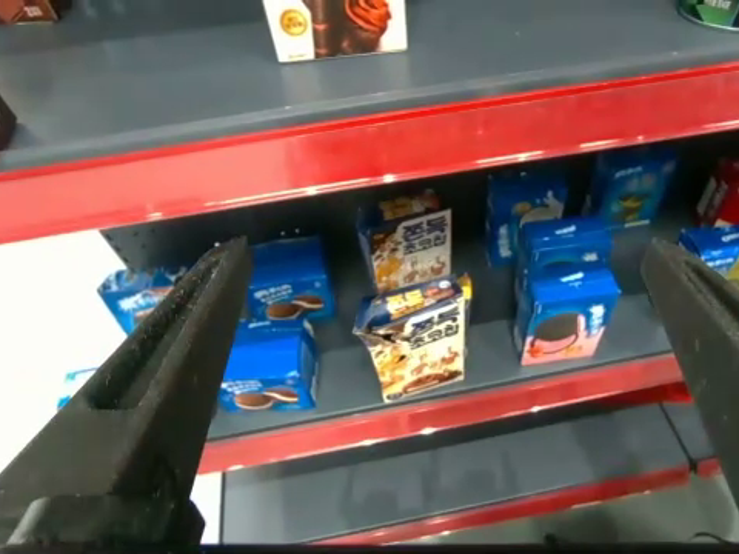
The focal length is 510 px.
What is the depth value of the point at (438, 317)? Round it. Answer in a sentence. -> The camera sees the point at (438, 317) at a depth of 20 inches.
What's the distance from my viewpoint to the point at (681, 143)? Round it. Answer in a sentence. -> The camera's distance to the point at (681, 143) comes out to 27 inches.
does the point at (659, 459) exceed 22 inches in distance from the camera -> yes
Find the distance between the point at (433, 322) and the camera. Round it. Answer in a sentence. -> The camera sees the point at (433, 322) at a depth of 20 inches.
